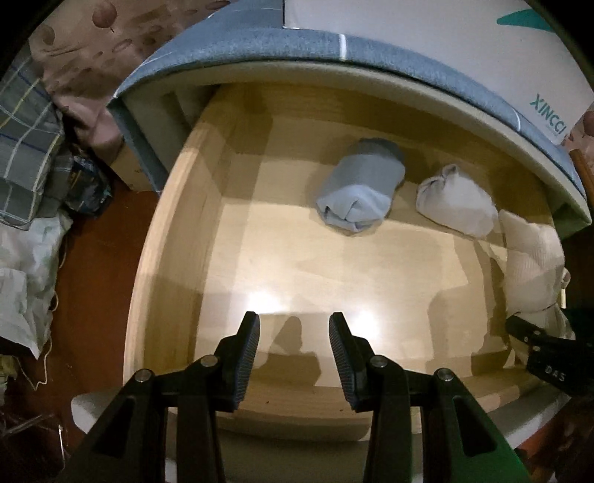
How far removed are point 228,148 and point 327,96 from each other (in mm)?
120

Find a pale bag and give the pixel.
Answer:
[26,268]

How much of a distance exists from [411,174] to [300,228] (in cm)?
14.8

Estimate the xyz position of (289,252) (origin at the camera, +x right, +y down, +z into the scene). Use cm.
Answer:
(-0.5, -0.3, 19.5)

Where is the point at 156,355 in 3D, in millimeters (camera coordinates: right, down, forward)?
(-88, 63, 116)

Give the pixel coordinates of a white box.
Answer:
(446, 48)

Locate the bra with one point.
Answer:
[535, 268]

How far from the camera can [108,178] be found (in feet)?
1.741

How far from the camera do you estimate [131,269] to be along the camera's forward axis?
51.0 cm

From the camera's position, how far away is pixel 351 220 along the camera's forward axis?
17.9 centimetres

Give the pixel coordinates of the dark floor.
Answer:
(100, 268)

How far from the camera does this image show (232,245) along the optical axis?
0.194 m

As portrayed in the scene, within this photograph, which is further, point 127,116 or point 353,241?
point 353,241

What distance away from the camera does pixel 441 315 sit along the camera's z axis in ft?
0.597

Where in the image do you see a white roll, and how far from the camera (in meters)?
(457,206), 0.175 meters

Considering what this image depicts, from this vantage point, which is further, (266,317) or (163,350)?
(266,317)

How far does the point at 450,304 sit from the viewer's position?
185 mm

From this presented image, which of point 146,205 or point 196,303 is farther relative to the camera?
point 146,205

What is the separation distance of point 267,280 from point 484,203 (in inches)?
8.93

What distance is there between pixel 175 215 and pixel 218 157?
80 mm

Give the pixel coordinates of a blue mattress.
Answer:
(260, 41)

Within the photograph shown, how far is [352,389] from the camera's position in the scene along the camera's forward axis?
0.232 feet

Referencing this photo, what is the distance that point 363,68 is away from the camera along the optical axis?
0.254 ft
